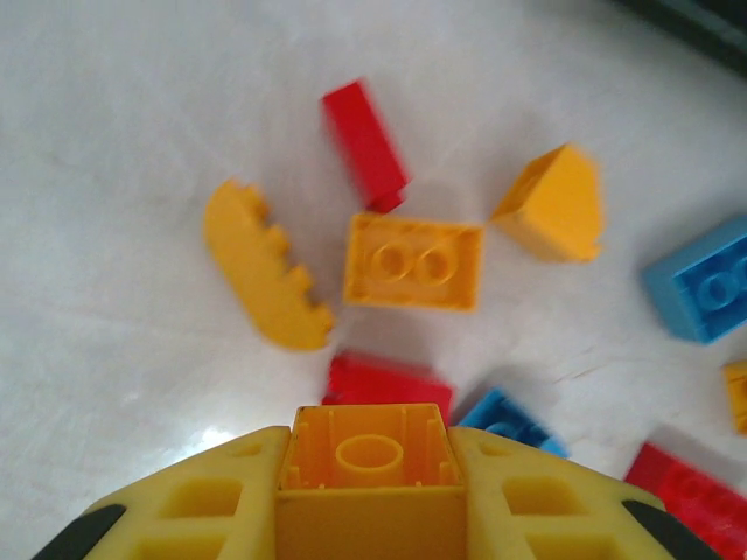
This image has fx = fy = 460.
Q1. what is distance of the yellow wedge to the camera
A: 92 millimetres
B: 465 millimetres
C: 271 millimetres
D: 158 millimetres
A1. D

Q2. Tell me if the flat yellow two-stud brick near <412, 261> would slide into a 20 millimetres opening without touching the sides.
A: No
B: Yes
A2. A

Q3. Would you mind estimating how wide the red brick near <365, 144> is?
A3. 17 millimetres.

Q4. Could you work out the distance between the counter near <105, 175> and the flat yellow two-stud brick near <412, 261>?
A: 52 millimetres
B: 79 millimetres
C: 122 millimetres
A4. C

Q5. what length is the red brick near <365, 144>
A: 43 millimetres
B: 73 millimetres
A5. A

